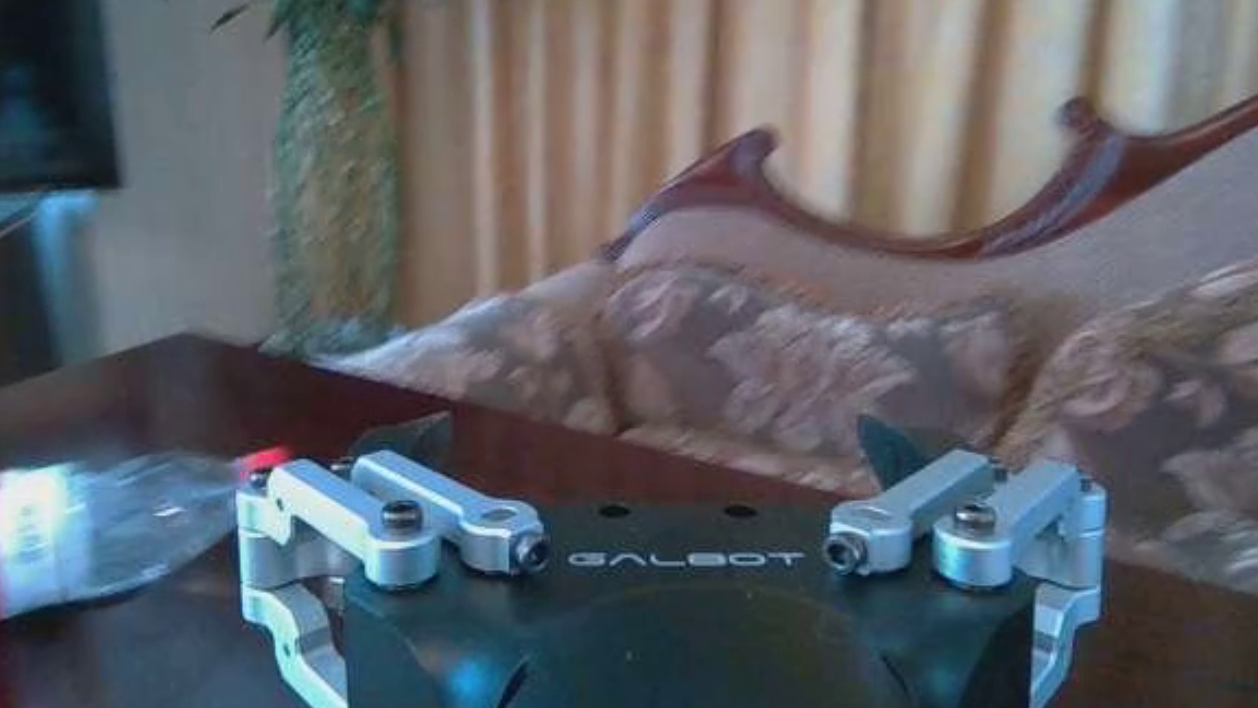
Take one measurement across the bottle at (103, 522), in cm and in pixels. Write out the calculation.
Actual size ≈ 5.3 cm
Edges: (97, 469), (113, 592)
Size in the image = √((113 − 97)² + (592 − 469)²) = 124 px
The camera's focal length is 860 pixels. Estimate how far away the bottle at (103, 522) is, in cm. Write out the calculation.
Depth = focal length × actual size ÷ size in the image = 860 × 5.3 ÷ 124 = 36.8 cm
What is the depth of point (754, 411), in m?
1.415
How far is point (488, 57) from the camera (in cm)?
255.5
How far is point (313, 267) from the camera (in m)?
2.160
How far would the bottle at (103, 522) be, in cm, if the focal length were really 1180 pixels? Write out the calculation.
Depth = focal length × actual size ÷ size in the image = 1180 × 5.3 ÷ 124 = 50.4 cm
